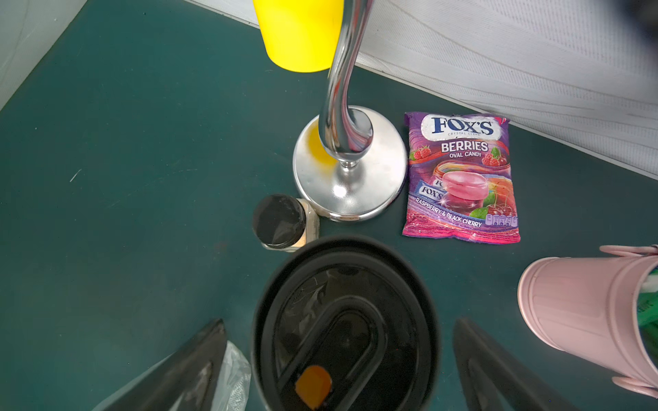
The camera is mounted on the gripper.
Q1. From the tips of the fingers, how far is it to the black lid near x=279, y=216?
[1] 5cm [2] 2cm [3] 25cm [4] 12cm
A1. 4

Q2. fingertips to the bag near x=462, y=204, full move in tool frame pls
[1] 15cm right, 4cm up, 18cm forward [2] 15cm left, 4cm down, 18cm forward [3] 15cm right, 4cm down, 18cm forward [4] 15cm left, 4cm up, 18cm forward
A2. 3

